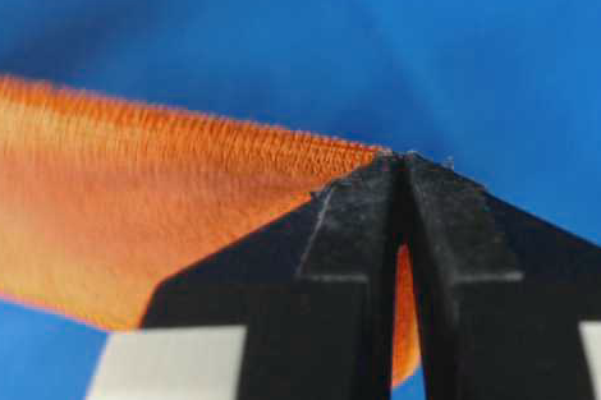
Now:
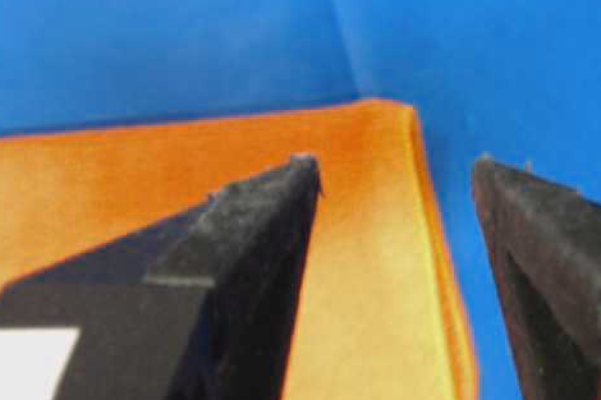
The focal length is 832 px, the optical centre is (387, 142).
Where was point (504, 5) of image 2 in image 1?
out of view
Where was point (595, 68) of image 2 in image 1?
out of view
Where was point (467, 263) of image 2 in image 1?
out of view
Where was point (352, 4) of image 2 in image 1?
out of view
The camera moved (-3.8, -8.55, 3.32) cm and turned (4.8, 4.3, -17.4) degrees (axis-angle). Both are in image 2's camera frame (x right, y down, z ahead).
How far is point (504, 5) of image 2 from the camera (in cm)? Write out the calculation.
Same point in image 1: out of view, so can't triangulate
Depth by eye ≈ 34.7 cm
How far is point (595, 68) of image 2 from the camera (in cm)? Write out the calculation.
Same point in image 1: out of view, so can't triangulate
Depth by eye ≈ 34.5 cm
